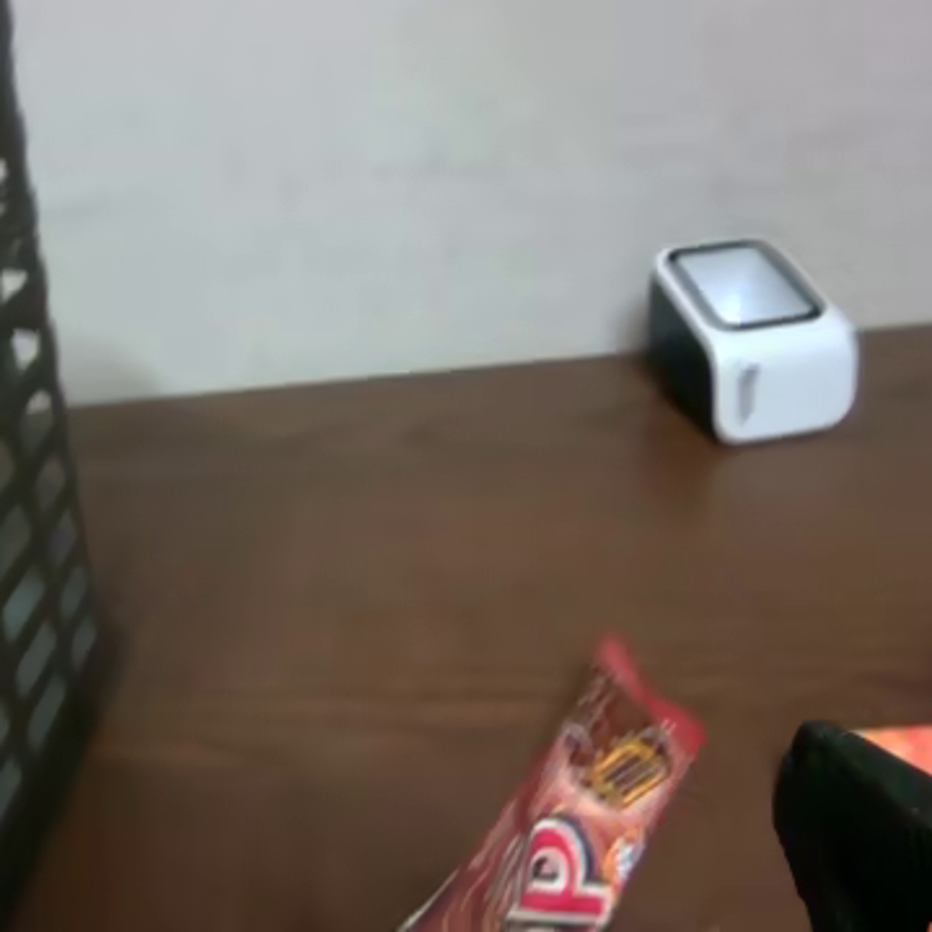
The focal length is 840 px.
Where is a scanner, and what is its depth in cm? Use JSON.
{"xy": [749, 340], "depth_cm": 46.6}
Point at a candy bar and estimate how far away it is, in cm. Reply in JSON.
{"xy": [576, 816], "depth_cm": 26.2}
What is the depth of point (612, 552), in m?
0.411
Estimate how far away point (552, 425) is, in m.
0.528
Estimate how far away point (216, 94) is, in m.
0.521
